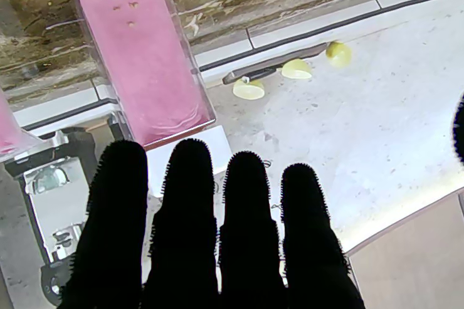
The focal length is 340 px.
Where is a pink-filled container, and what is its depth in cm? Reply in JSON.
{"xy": [127, 9], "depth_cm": 21.2}
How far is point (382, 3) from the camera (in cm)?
57.0
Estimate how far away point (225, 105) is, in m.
0.508
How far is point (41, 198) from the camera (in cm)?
45.4
